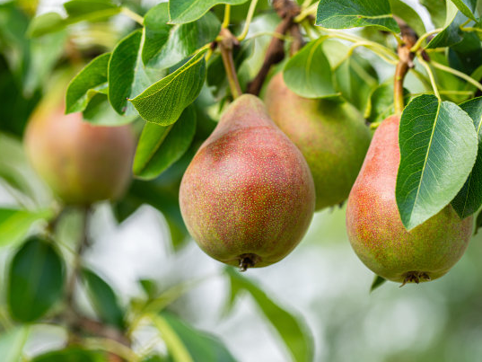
**What is the distance between the camera and the green leaf at (432, 156)?**
44.4cm.

**Estimate depth: pixel (411, 250).**
46.1cm.

**Tell me how far it is between the green leaf at (432, 156) and the ripe pear at (247, 189).**
9.8cm.

**Estimate the distance between the camera and the ripe pear at (247, 189).**
47.3cm.

